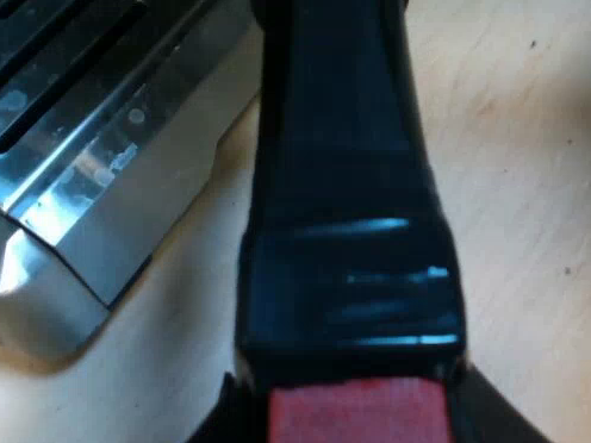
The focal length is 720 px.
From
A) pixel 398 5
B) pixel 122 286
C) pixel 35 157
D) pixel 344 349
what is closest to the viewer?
pixel 344 349

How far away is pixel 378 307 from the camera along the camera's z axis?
0.076m

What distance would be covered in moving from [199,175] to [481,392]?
0.163 meters

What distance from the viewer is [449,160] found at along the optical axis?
0.278m

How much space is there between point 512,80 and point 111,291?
0.183 m

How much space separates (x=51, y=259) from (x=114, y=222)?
23mm

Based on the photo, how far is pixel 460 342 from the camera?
0.076m

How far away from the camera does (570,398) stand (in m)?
0.234

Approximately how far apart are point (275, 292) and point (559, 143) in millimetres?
236

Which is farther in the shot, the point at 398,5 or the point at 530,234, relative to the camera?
the point at 530,234

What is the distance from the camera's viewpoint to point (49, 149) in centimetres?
20.3

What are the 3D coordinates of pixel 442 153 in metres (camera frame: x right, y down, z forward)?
(0.057, -0.027, 0.279)

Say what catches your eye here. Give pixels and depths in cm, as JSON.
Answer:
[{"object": "slotted drip tray", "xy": [51, 95], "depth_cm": 21.2}, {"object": "handle", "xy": [337, 179], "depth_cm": 8.5}, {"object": "wooden table", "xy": [552, 179], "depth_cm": 27.6}]

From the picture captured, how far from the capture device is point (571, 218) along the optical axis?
0.878 ft

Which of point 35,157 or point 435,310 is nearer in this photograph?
point 435,310

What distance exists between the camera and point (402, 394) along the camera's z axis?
75mm

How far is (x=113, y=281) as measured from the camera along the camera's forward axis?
0.220 meters

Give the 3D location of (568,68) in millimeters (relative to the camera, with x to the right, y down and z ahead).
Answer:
(115, -64, 303)
